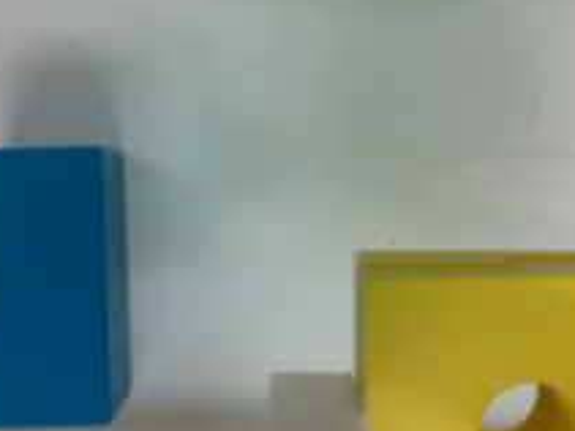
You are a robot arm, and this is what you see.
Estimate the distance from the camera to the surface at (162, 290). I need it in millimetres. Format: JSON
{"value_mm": 209}

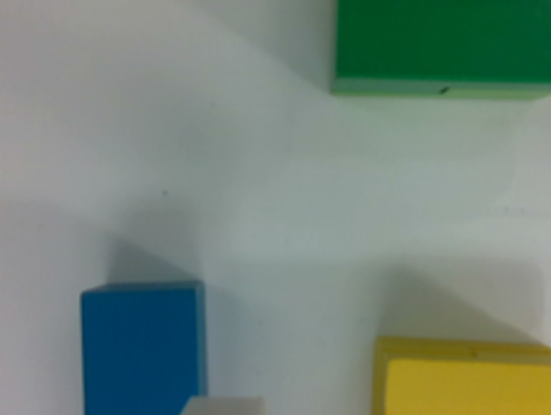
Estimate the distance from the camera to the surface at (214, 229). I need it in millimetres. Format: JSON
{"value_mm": 221}

